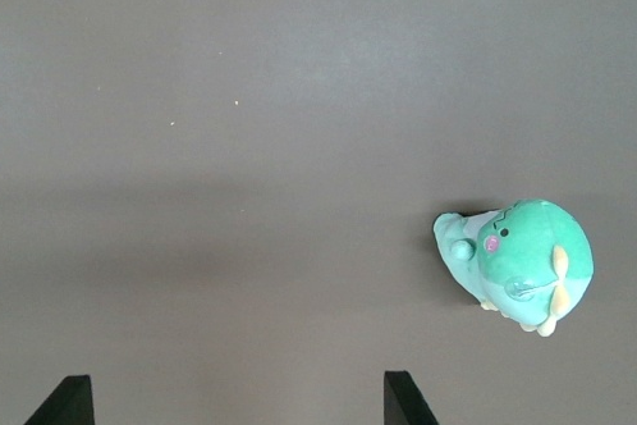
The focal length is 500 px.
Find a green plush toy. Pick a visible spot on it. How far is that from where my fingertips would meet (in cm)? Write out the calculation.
Where the fingertips would meet: at (239, 382), depth ≈ 16.4 cm
Green plush toy: at (517, 261), depth ≈ 46.2 cm
Forward = object depth − fingertip depth = 46.2 − 16.4 = 29.8 cm
Right of the fingertips ≈ 24.1 cm
Down from the fingertips ≈ -0.3 cm
Total distance = √(forward² + right² + down²) = √(29.8² + 24.1² + (-0.3)²) = 38.3 cm
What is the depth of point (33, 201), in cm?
63.1
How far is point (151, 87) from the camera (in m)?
0.602
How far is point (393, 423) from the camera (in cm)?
15.1
